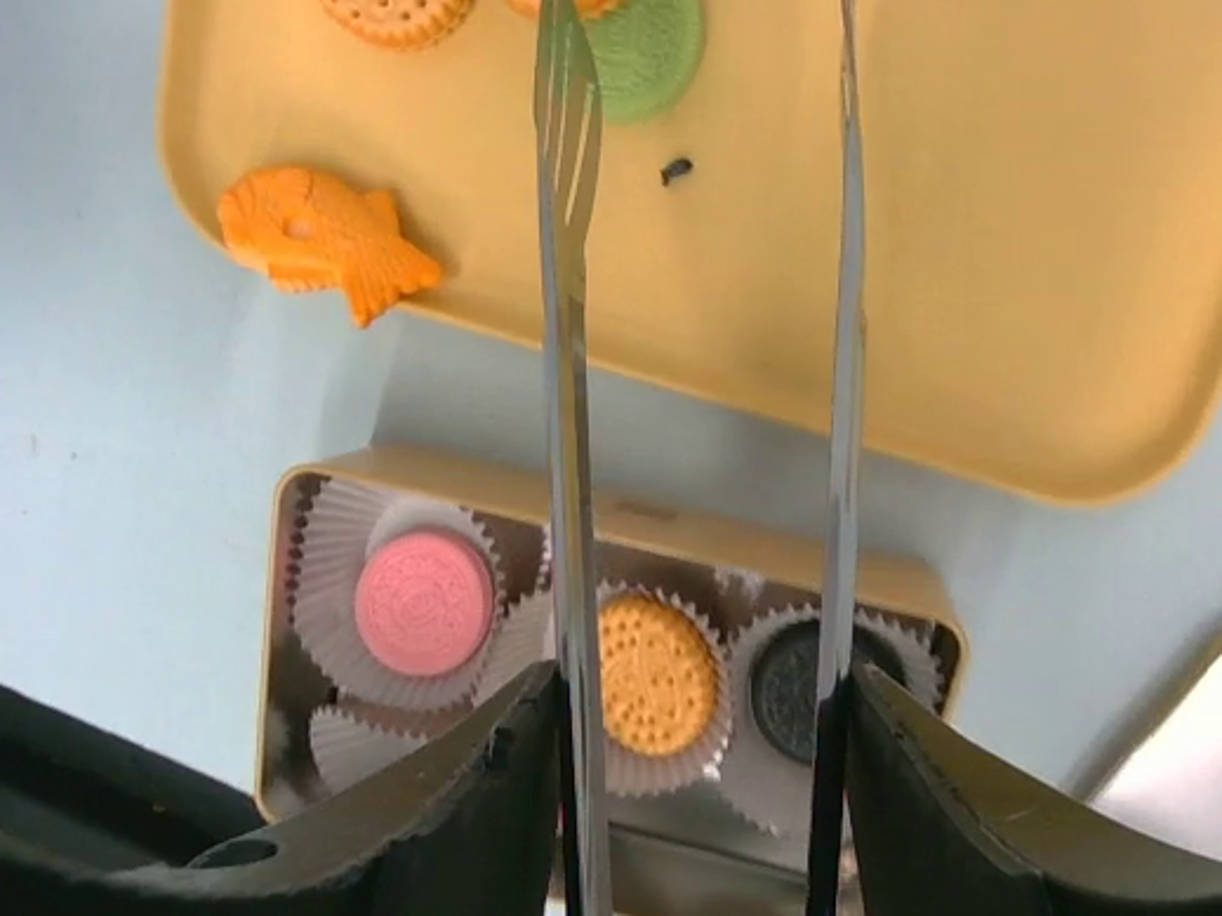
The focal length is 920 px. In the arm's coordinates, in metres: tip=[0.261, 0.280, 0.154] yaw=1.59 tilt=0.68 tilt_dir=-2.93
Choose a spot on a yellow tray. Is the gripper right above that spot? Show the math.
Yellow tray: at (1088, 166)
Where the gripper would land: (763, 556)
Offset right in the image ≈ 0.083 m
Offset up in the image ≈ 0.100 m
Image right, in the arm's axes = (cos(yaw), sin(yaw)) = (cos(1.59), sin(1.59)) = (-0.019, 1.000)
Image up, in the arm's axes = (-sin(yaw), cos(yaw)) = (-1.000, -0.019)
Move = offset right × image right + offset up × image up = 0.083 × (-0.019, 1.000) + 0.100 × (-1.000, -0.019) = (-0.102, 0.081) m
New position = tip + move = (0.261, 0.280) + (-0.102, 0.081) = (0.159, 0.361) m
Length of the move = √((-0.102)² + 0.081²) = 0.130 m
Lined up (within 0.02 m)? 0.130 ≥ 0.02, so no
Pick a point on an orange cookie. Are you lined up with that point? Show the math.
Orange cookie: at (660, 676)
Where the gripper would land: (763, 556)
Offset right in the image ≈ -0.032 m
Offset up in the image ≈ -0.040 m
Image right, in the arm's axes = (cos(yaw), sin(yaw)) = (cos(1.59), sin(1.59)) = (-0.019, 1.000)
Image up, in the arm's axes = (-sin(yaw), cos(yaw)) = (-1.000, -0.019)
Move = offset right × image right + offset up × image up = -0.032 × (-0.019, 1.000) + (-0.040) × (-1.000, -0.019) = (0.041, -0.031) m
New position = tip + move = (0.261, 0.280) + (0.041, -0.031) = (0.302, 0.249) m
Length of the move = √(0.041² + (-0.031)²) = 0.051 m
Lined up (within 0.02 m)? 0.051 ≥ 0.02, so no
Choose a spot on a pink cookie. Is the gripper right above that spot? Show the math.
Pink cookie: at (424, 594)
Where the gripper would land: (763, 556)
Offset right in the image ≈ -0.105 m
Offset up in the image ≈ -0.018 m
Image right, in the arm's axes = (cos(yaw), sin(yaw)) = (cos(1.59), sin(1.59)) = (-0.019, 1.000)
Image up, in the arm's axes = (-sin(yaw), cos(yaw)) = (-1.000, -0.019)
Move = offset right × image right + offset up × image up = -0.105 × (-0.019, 1.000) + (-0.018) × (-1.000, -0.019) = (0.020, -0.105) m
New position = tip + move = (0.261, 0.280) + (0.020, -0.105) = (0.281, 0.175) m
Length of the move = √(0.020² + (-0.105)²) = 0.107 m
Lined up (within 0.02 m)? 0.107 ≥ 0.02, so no
